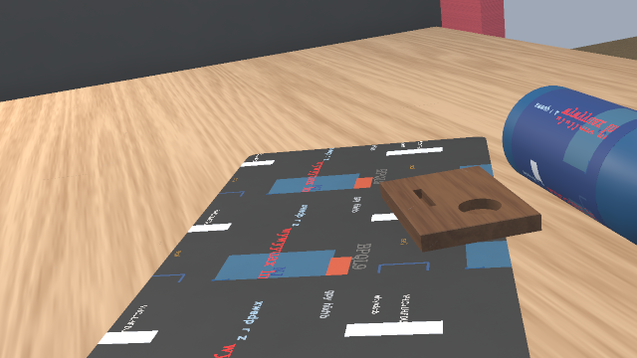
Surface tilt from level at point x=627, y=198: 83°
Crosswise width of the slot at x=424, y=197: 7 millimeters
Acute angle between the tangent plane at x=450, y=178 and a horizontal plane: 0°
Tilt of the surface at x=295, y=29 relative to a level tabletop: 90°
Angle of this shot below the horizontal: 18°
